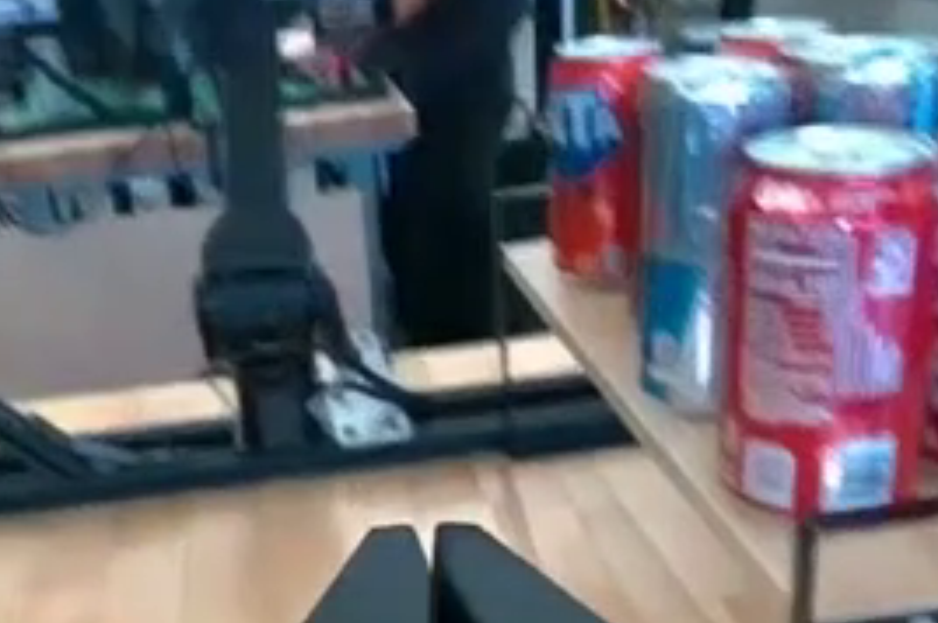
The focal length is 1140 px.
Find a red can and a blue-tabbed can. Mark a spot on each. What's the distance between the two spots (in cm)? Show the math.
Red can: at (831, 218), depth ≈ 33.0 cm
Blue-tabbed can: at (869, 71), depth ≈ 41.5 cm
Gap across the image ≈ 8.6 cm
Depth gap = 41.5 - 33.0 = 8.5 cm
Straight-line distance = √(gap across the image² + depth gap²) = √(8.6² + 8.5²) = 12.1 cm
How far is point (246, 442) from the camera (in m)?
0.772
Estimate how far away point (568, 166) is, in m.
0.595
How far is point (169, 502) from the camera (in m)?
0.760
